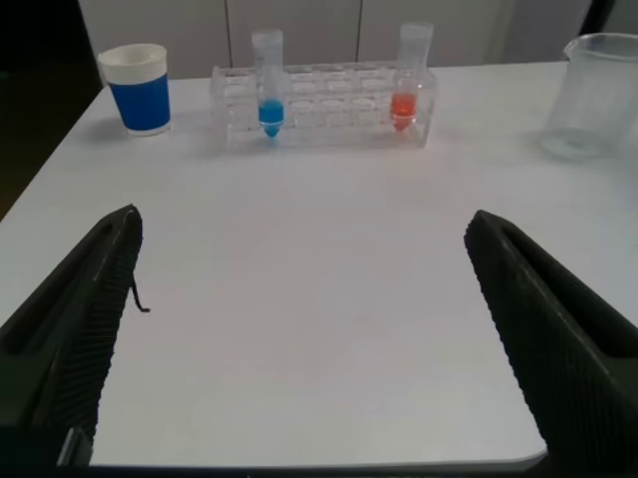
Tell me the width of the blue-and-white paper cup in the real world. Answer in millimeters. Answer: Looks like 62 mm.
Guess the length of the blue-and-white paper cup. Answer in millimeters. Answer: About 105 mm, I think.
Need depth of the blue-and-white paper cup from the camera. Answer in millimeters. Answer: The camera is 468 mm from the blue-and-white paper cup.
